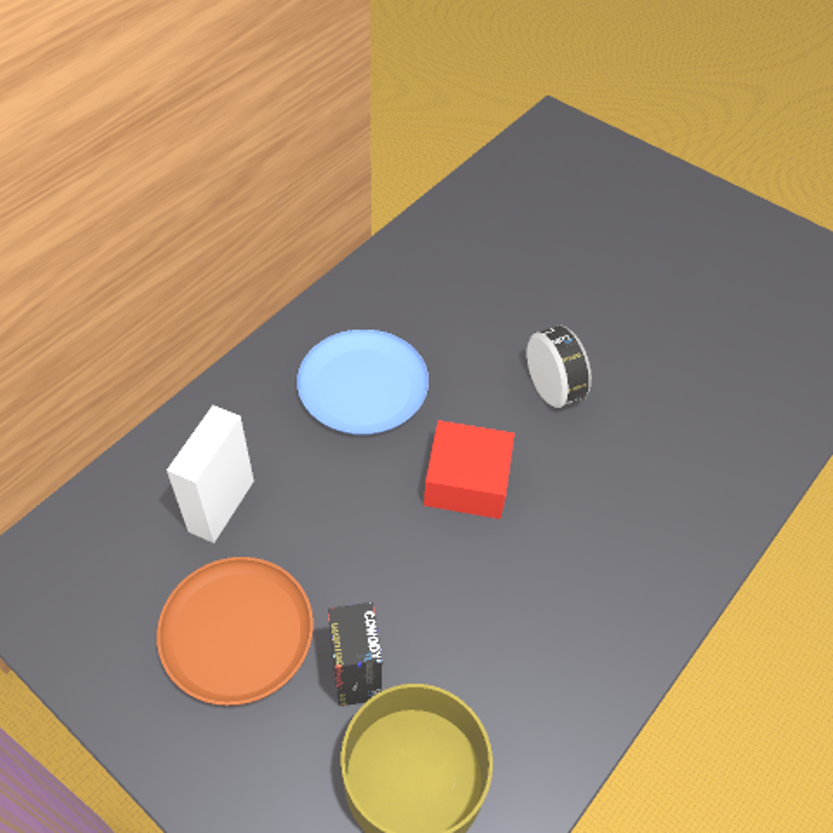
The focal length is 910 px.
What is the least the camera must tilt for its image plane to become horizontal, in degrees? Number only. 36
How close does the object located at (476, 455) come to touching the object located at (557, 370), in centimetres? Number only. 7
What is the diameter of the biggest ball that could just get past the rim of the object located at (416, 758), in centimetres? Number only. 12
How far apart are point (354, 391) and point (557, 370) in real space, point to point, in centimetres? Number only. 22
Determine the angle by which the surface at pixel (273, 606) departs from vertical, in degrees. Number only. 90
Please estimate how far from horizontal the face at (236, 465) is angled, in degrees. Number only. 90
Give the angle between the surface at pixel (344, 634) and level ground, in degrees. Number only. 0
